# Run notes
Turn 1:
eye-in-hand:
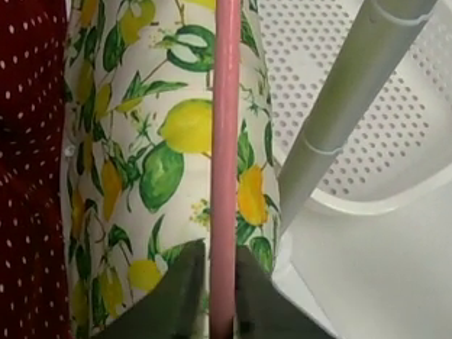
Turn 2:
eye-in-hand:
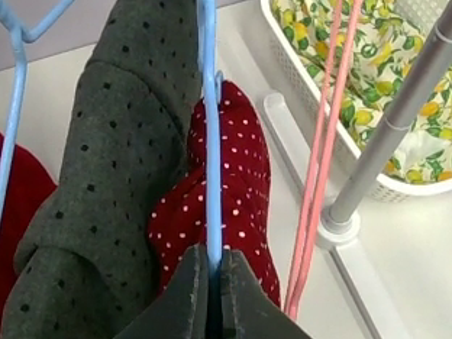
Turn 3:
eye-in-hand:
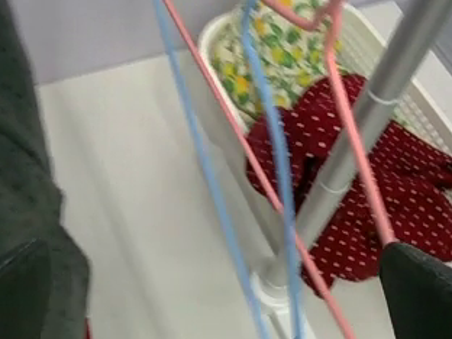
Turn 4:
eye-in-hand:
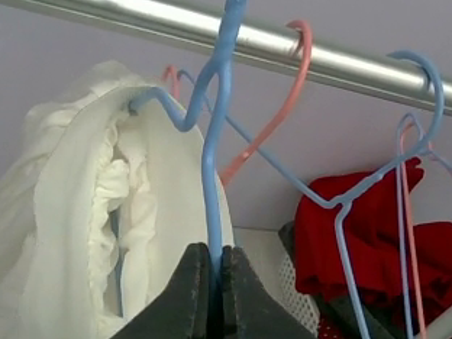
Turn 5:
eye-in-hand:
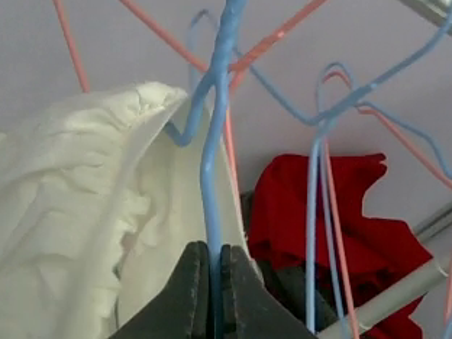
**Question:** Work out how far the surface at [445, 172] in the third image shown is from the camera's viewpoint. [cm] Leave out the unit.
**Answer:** 62.5

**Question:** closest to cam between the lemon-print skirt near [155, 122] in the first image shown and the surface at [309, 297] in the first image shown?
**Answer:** lemon-print skirt near [155, 122] in the first image shown

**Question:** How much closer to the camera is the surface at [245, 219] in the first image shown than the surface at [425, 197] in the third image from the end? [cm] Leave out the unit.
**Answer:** 38.2

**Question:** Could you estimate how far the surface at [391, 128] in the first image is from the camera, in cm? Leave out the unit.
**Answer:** 56.2

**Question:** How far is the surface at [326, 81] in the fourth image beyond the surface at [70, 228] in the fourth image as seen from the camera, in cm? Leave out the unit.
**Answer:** 4.3

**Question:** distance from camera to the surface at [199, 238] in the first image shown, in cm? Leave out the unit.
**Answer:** 17.6

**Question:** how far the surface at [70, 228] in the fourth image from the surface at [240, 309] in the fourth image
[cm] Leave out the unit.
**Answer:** 12.8

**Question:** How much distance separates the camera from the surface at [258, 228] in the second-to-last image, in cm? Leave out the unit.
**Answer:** 94.8

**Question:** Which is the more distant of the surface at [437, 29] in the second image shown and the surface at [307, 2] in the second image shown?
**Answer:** surface at [307, 2] in the second image shown

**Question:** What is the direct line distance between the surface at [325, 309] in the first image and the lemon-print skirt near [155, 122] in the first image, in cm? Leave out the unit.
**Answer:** 35.4

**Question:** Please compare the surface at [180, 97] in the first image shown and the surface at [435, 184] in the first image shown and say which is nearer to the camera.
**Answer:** surface at [180, 97] in the first image shown

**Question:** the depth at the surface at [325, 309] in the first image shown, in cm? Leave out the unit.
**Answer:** 49.6

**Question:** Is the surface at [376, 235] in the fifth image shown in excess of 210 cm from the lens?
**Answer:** no

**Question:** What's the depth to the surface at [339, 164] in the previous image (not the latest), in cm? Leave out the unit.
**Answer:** 87.2

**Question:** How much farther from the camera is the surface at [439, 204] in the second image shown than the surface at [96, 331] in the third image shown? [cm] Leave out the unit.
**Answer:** 11.7

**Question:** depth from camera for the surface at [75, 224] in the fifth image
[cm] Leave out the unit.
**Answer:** 22.3

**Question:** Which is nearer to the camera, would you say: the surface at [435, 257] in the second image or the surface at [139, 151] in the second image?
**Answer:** surface at [139, 151] in the second image

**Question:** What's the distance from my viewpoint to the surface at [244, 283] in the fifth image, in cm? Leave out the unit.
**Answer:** 11.2

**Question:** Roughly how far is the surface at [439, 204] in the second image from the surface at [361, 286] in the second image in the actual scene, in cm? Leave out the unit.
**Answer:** 15.9

